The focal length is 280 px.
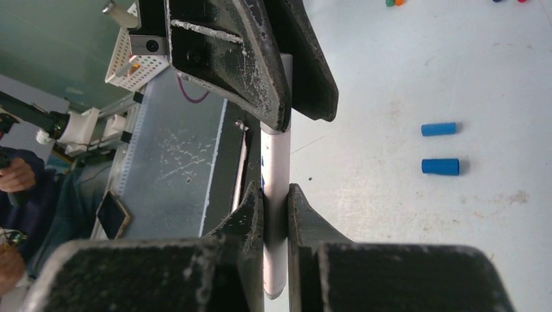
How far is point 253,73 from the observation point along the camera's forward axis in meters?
0.098

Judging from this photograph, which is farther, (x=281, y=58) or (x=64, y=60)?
(x=64, y=60)

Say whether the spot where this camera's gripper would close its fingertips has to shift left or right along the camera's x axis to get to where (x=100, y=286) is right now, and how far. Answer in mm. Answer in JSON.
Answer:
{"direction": "left", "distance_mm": 20}

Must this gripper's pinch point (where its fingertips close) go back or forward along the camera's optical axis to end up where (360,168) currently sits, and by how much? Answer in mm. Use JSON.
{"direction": "forward", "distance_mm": 181}

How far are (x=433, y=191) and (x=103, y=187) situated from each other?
835 millimetres

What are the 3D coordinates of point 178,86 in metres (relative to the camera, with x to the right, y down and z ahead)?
(-0.243, -0.170, 0.681)

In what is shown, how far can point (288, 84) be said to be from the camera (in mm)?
98

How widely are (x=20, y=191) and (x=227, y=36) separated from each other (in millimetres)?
1037

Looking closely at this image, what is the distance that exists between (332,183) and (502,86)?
196 millimetres

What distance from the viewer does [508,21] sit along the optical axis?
28.0cm

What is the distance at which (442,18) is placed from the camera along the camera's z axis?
1.062ft

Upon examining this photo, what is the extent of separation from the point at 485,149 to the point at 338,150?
0.152 meters

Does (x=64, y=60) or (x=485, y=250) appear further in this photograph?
(x=64, y=60)

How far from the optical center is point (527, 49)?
0.861ft

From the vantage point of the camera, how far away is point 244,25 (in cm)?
9.5

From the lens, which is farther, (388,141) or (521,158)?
(388,141)

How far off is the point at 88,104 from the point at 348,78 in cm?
208.1

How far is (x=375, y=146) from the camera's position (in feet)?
1.073

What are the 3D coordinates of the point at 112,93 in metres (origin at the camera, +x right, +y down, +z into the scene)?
(-1.067, -0.408, 1.794)

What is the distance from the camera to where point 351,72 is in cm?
38.1

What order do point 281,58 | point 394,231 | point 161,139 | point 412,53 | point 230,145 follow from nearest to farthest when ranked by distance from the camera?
point 281,58 → point 394,231 → point 412,53 → point 230,145 → point 161,139

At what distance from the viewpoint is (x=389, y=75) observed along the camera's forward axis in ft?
1.126

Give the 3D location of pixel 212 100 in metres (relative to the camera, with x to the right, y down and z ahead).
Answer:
(-0.133, -0.113, 0.567)

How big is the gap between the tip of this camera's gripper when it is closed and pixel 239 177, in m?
0.305

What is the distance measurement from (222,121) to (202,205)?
6.12 inches

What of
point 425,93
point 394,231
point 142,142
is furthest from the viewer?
point 142,142

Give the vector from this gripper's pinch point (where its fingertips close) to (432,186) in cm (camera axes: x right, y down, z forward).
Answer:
(15.4, 1.2, 12.7)
